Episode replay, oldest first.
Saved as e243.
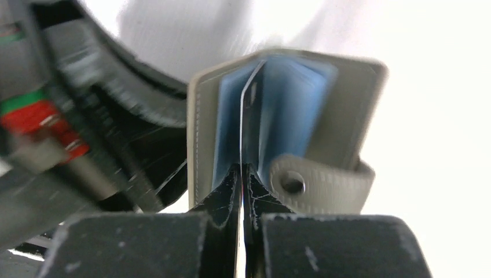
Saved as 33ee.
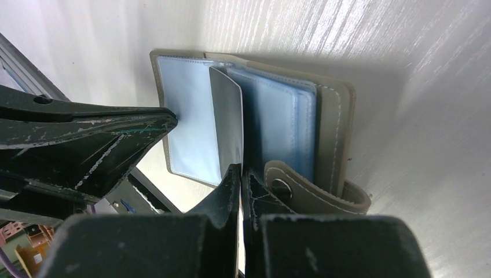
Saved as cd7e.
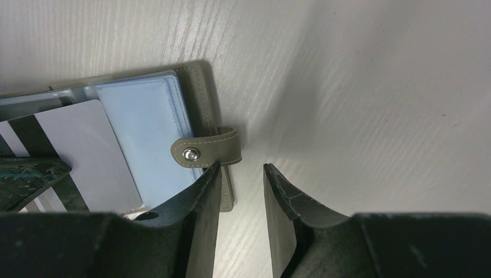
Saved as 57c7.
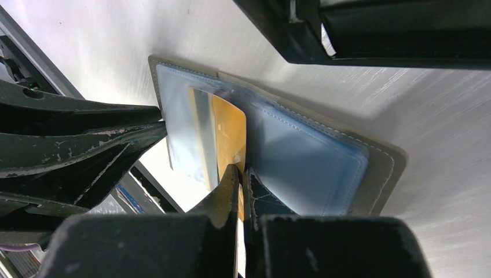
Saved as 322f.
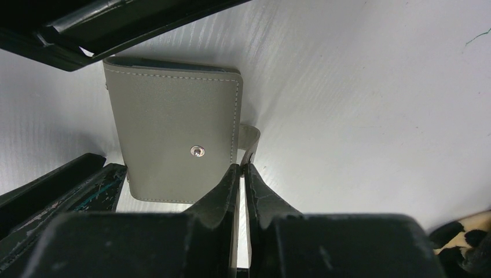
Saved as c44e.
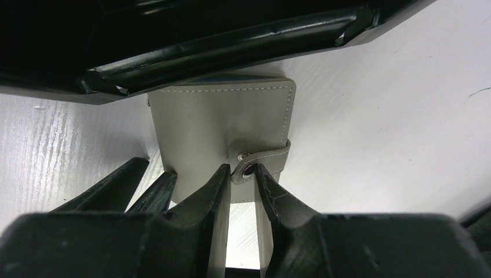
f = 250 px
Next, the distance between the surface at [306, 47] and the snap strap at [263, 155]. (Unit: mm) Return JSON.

{"result_mm": 74}

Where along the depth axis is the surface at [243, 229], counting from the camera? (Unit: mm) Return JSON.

{"result_mm": 258}

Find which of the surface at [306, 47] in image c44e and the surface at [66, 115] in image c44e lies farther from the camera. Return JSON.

{"result": "surface at [66, 115] in image c44e"}

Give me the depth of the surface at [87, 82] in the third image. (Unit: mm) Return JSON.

{"result_mm": 160}

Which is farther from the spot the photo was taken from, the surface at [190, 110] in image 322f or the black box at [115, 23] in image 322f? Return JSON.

{"result": "surface at [190, 110] in image 322f"}

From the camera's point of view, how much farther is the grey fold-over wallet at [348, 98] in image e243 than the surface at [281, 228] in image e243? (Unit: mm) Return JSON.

{"result_mm": 71}

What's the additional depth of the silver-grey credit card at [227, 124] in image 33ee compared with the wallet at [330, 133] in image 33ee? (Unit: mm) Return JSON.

{"result_mm": 45}

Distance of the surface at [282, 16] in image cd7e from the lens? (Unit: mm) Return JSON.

{"result_mm": 129}

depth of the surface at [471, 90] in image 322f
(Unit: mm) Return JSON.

{"result_mm": 190}

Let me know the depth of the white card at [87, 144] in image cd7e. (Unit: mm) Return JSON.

{"result_mm": 159}

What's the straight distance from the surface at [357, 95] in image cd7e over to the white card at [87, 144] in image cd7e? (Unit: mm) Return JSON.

{"result_mm": 167}

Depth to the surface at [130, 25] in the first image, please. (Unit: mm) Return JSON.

{"result_mm": 152}

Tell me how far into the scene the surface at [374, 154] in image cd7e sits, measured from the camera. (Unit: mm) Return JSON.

{"result_mm": 151}

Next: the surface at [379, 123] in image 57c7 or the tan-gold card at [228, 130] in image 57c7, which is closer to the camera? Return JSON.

{"result": "surface at [379, 123] in image 57c7"}

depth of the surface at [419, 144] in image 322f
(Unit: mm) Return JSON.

{"result_mm": 217}

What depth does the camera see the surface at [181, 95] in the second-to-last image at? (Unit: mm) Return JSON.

{"result_mm": 140}

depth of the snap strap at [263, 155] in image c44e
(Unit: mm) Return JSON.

{"result_mm": 156}

